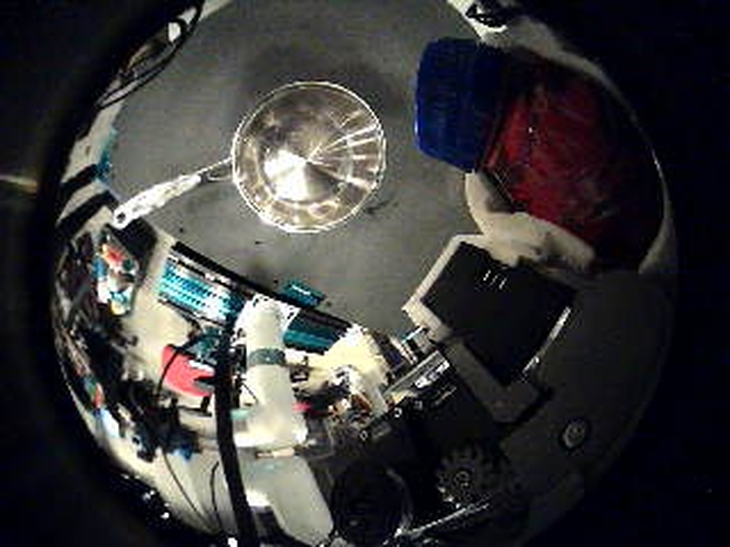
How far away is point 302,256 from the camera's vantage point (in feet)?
1.038

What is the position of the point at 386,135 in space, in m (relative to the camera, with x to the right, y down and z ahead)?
(0.045, -0.240, 0.263)

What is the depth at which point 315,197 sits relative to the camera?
264 mm

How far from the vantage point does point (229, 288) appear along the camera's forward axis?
39.5 cm

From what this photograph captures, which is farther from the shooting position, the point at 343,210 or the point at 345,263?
the point at 345,263

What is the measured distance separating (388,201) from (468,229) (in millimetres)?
273

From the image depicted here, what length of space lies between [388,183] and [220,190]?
0.956 feet

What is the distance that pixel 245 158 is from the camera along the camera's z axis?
0.552ft

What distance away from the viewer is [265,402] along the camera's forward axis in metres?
0.270

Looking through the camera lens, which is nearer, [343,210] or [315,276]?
[343,210]

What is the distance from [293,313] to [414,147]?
539 mm

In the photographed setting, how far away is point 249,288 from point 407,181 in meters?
0.461

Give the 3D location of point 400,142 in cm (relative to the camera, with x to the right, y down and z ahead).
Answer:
(7.3, -23.7, 27.6)

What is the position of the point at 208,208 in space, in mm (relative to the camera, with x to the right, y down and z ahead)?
(-244, -98, 213)

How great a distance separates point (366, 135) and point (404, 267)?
0.295 meters

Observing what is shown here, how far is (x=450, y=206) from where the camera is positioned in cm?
38.1

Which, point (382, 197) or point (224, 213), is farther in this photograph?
point (382, 197)

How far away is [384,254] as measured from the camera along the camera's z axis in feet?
1.241

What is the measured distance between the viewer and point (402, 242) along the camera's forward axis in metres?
0.381

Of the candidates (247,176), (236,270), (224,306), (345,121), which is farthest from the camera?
(224,306)

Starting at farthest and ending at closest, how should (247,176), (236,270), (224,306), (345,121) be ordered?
(224,306)
(236,270)
(345,121)
(247,176)

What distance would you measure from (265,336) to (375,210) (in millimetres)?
393

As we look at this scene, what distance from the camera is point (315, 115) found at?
0.645 ft
